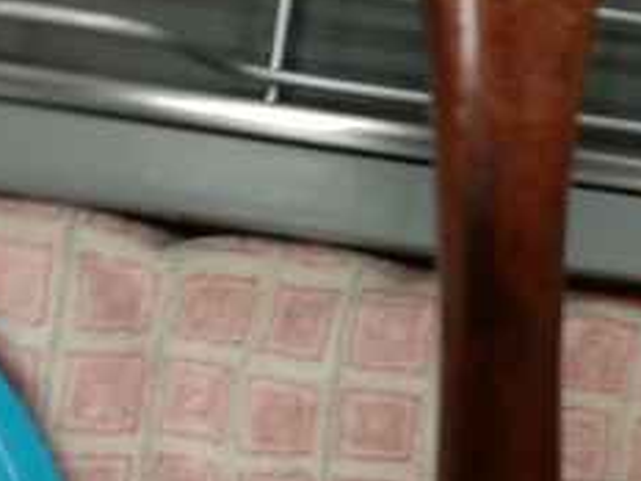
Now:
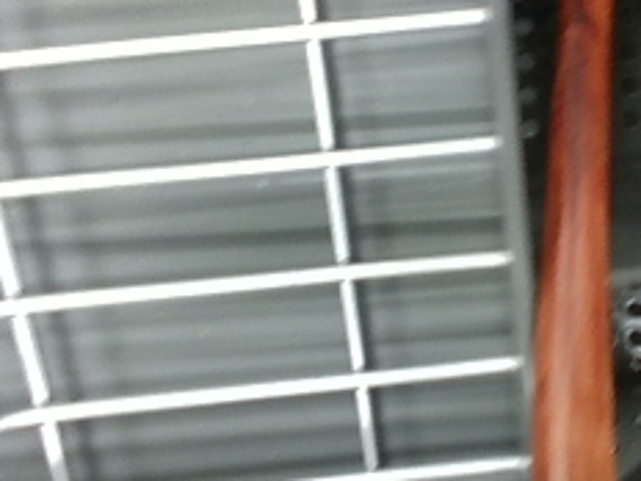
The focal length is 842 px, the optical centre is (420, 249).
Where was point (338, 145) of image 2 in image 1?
out of view
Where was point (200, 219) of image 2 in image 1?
out of view
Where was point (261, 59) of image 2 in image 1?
out of view
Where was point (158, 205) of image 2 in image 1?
out of view
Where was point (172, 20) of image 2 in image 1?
out of view
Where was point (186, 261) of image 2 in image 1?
out of view
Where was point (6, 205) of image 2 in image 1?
out of view
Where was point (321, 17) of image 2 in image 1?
out of view
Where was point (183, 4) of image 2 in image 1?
out of view
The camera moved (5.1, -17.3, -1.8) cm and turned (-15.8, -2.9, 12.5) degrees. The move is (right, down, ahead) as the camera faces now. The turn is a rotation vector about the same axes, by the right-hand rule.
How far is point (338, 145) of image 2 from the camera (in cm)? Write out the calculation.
Match in image 1: out of view, so can't triangulate
Depth by eye ~ 21.9 cm
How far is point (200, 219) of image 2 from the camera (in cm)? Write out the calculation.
Match in image 1: out of view, so can't triangulate
Depth by eye ~ 22.7 cm
